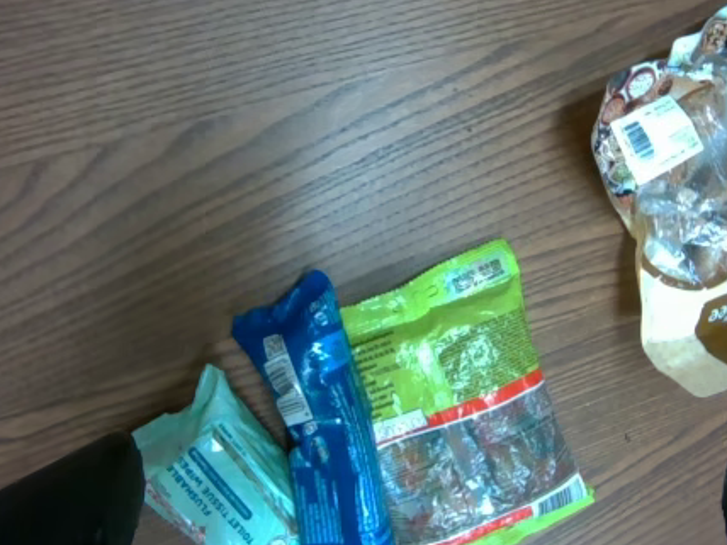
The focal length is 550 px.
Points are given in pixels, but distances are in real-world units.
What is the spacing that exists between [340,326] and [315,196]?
0.076 meters

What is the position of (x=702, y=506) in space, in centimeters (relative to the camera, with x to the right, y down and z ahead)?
(24.7, 17.2, 37.6)

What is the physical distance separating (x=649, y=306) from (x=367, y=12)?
0.241 metres

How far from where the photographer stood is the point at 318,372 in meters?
0.284

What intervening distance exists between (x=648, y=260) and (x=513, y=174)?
9.8cm

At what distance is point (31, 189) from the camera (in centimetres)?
30.1

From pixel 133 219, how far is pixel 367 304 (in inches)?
5.27

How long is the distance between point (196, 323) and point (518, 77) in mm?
236

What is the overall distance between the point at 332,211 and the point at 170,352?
0.119 meters

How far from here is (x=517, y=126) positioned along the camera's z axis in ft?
1.069

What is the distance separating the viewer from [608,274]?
345mm

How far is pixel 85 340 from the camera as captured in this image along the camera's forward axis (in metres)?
0.313

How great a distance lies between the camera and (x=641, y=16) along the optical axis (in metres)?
0.327

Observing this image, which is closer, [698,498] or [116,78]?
[116,78]

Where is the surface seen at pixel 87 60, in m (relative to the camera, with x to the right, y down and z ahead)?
(-0.140, -0.108, 0.296)

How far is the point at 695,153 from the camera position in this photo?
30.9 centimetres

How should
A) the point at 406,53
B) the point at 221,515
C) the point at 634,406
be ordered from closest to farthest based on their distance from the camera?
the point at 221,515
the point at 406,53
the point at 634,406

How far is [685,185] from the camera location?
314 mm

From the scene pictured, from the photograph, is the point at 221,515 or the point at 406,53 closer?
the point at 221,515

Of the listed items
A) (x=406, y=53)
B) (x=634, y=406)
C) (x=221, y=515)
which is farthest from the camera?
(x=634, y=406)

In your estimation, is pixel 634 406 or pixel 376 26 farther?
pixel 634 406

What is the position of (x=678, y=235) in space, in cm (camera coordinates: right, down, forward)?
(19.4, -2.3, 32.0)

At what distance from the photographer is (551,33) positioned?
32.2 centimetres
